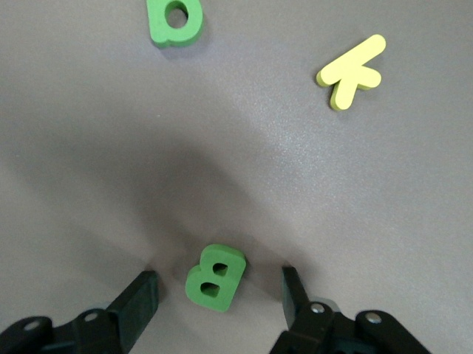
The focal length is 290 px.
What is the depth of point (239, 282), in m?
0.146
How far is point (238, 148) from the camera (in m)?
0.139
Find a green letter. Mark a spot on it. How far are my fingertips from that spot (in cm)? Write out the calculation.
Where the fingertips would meet: pixel (219, 282), depth ≈ 16.4 cm
Green letter: pixel (165, 36), depth ≈ 12.6 cm
Forward = object depth − fingertip depth = 12.6 − 16.4 = -3.8 cm
Right of the fingertips ≈ -2.2 cm
Down from the fingertips ≈ -12.3 cm
Distance = √(forward² + right² + down²) = √((-3.8)² + (-2.2)² + (-12.3)²) = 13.1 cm
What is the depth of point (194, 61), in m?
0.134
